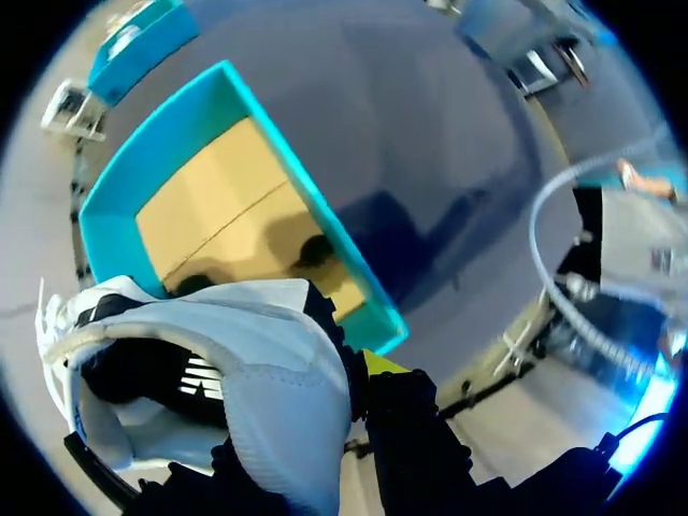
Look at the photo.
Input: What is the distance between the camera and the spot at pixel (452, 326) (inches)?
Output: The depth is 13.9 inches.
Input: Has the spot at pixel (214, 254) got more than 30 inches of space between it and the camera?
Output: No.
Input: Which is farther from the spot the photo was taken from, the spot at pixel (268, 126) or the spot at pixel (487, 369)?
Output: Farther: the spot at pixel (487, 369)
